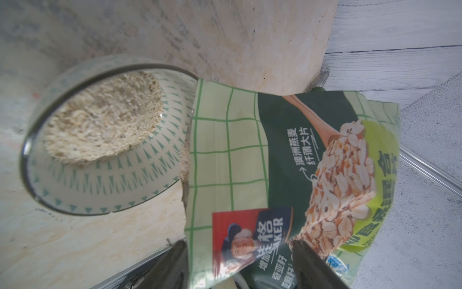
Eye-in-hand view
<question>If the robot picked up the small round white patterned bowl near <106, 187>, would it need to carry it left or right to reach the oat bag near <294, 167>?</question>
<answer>Right</answer>
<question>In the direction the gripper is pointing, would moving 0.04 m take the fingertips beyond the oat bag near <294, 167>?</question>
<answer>Yes</answer>
